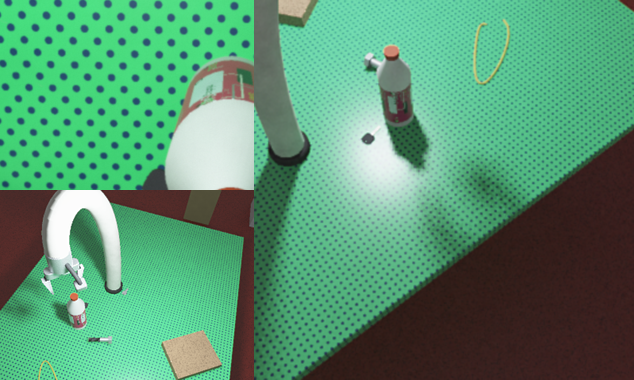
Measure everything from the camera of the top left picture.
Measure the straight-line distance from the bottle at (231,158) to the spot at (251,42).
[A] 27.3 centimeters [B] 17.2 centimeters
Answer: B
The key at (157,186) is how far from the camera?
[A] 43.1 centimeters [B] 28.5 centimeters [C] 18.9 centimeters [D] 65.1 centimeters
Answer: A
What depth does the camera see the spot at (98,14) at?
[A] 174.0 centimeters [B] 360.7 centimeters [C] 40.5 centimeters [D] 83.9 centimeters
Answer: C
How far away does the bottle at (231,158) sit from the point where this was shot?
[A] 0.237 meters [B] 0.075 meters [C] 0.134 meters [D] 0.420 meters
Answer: A
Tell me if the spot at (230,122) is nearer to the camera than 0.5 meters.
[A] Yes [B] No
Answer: A
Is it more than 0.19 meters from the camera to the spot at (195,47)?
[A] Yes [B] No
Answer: A
